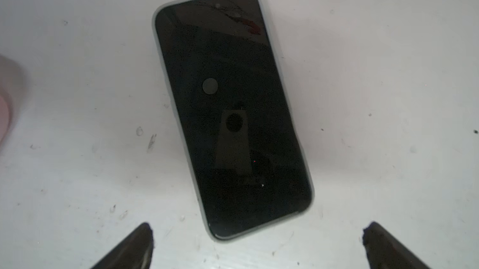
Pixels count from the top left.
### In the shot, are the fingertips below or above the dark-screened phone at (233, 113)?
below

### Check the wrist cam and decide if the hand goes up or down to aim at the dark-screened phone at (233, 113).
up

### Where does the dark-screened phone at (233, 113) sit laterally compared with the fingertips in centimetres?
left: 1.5

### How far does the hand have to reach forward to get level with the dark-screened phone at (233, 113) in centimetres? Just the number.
6.2

